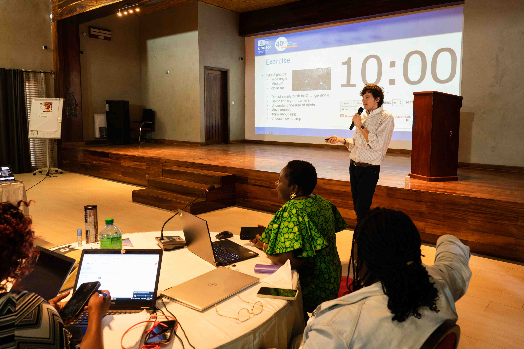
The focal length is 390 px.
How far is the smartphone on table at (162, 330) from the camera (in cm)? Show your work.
Edge pixels: (144, 344), (176, 320)
True size ≈ 12.0 cm
Apparent size = √((176 − 144)² + (344 − 320)²) = 40 px
Distance from the camera = focal length × true size ÷ apparent size = 390 × 12.0 ÷ 40 = 117.0 cm
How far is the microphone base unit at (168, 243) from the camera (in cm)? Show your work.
Edge pixels: (157, 243), (185, 241)
True size ≈ 14.4 cm
Apparent size = √((185 − 157)² + (243 − 241)²) = 28 px
Distance from the camera = focal length × true size ÷ apparent size = 390 × 14.4 ÷ 28 = 200.6 cm
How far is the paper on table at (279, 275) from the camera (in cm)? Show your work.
Edge pixels: (261, 280), (291, 280)
True size ≈ 12.1 cm
Apparent size = 291 − 261 = 30 px
Distance from the camera = focal length × true size ÷ apparent size = 390 × 12.1 ÷ 30 = 157.3 cm
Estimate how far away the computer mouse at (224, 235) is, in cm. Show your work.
Edge pixels: (215, 237), (233, 233)
True size ≈ 10.0 cm
Apparent size = √((233 − 215)² + (237 − 233)²) = 18 px
Distance from the camera = focal length × true size ÷ apparent size = 390 × 10.0 ÷ 18 = 216.7 cm
